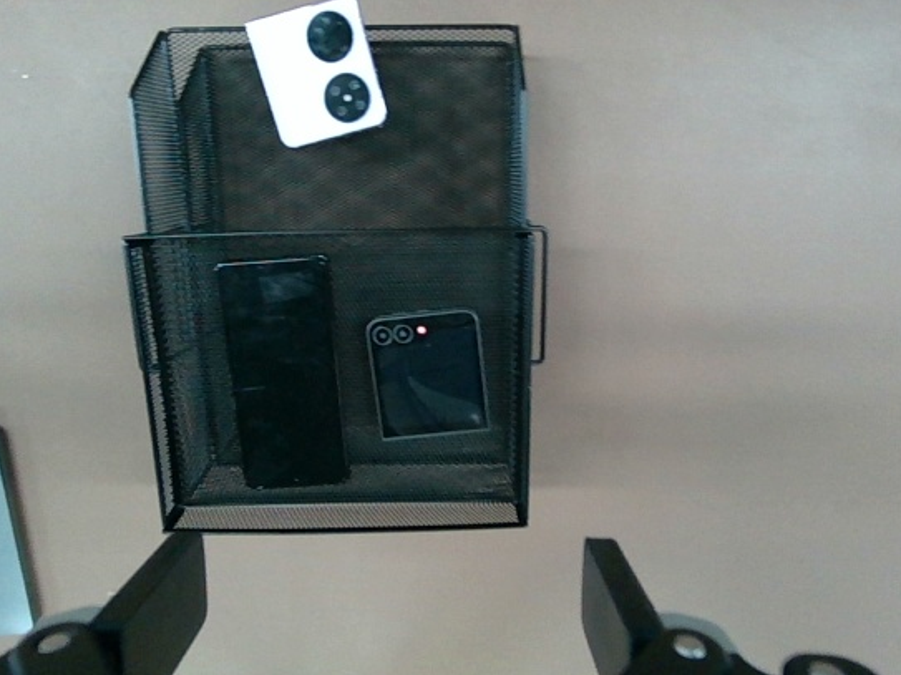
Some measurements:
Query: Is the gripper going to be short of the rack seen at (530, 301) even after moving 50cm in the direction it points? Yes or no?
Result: no
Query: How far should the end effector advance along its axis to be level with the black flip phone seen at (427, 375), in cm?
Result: 25.2
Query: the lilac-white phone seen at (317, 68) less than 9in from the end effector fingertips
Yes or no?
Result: no
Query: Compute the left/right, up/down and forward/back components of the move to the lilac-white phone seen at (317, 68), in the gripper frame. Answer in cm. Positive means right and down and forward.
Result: [-6.9, -19.4, 28.4]
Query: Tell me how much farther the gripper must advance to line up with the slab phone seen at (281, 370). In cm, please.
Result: 25.2
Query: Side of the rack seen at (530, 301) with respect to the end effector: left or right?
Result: right
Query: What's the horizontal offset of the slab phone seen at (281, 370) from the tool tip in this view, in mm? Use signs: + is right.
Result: -91
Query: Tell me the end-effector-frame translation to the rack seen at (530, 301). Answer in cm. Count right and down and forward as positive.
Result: [6.9, -4.2, 25.5]
